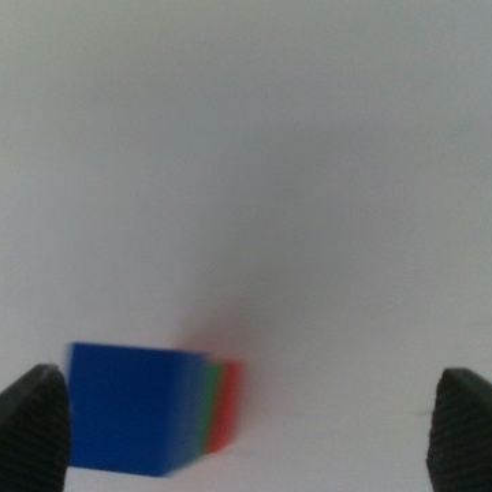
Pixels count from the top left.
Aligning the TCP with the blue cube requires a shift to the left.
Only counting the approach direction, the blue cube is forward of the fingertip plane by 12 cm.
